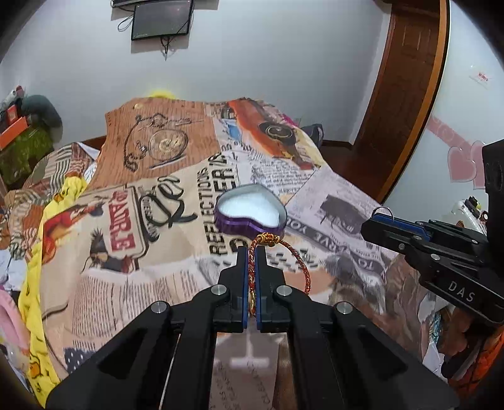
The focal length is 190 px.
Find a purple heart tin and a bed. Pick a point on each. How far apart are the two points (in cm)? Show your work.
Purple heart tin: pixel (250, 216), depth ≈ 25.5 cm
Bed: pixel (110, 284), depth ≈ 17.5 cm
Offset in the image plane ≈ 19.0 cm
Depth offset = 25.5 - 17.5 = 8.0 cm
Total distance = √(offset in the image plane² + depth offset²) = √(19.0² + 8.0²) = 20.6 cm
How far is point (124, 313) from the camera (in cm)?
15.5
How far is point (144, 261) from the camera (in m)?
0.22
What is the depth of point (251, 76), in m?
1.29
